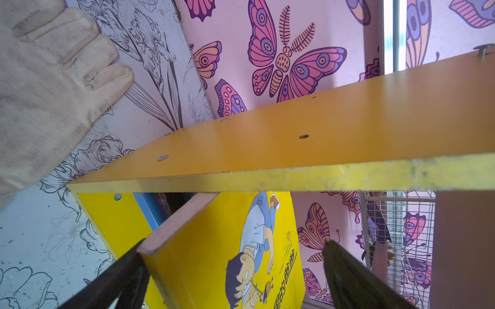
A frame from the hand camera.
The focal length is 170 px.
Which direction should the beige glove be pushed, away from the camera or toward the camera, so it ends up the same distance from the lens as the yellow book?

toward the camera

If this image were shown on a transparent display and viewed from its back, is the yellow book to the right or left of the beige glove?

left

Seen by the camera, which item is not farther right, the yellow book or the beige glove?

the beige glove

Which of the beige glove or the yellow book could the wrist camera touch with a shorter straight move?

the yellow book

